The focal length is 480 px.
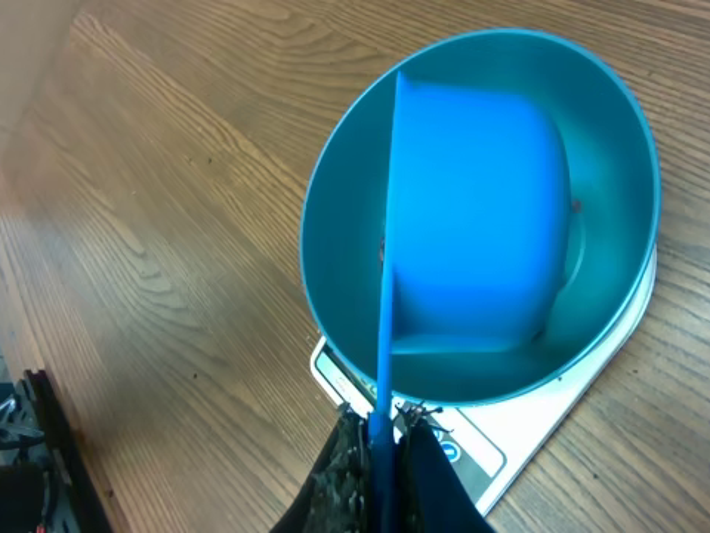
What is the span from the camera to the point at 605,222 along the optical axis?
0.728ft

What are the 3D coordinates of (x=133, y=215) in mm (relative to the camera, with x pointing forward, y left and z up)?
(557, 245, 57)

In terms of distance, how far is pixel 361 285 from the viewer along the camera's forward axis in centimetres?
27.4

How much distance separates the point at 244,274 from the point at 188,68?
27.5cm

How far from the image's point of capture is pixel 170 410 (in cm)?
45.2

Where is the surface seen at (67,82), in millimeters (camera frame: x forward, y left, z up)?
(743, 424, 273)

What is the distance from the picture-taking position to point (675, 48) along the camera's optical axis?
257mm

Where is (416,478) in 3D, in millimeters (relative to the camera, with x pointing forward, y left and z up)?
(66, -9, -29)

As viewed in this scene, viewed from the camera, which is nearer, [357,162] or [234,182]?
[357,162]

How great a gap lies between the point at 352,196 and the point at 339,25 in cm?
22.7

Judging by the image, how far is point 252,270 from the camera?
42.5 cm

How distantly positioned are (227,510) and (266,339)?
0.137m

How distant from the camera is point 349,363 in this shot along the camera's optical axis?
22.1 centimetres

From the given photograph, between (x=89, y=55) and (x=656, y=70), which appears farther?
(x=89, y=55)

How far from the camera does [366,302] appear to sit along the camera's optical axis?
0.269 meters

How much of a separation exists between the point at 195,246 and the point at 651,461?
0.410 m

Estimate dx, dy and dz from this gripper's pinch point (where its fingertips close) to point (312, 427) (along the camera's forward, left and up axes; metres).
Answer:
(0.260, 0.038, -0.083)

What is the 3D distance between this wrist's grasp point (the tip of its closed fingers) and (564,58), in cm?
17.4

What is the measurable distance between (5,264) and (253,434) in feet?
1.867

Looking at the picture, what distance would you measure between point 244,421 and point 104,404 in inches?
8.30

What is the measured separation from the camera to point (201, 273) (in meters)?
0.465

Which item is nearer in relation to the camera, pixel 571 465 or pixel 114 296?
pixel 571 465

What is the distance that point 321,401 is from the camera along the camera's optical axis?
1.159ft

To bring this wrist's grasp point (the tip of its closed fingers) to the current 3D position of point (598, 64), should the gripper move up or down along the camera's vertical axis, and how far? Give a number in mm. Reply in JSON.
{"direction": "up", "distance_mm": 112}

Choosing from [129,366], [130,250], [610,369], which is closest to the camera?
[610,369]

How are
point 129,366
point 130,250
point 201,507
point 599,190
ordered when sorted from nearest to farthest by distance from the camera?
point 599,190
point 201,507
point 129,366
point 130,250

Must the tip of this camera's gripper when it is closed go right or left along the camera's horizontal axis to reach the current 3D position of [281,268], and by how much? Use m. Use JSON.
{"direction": "left", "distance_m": 0.068}
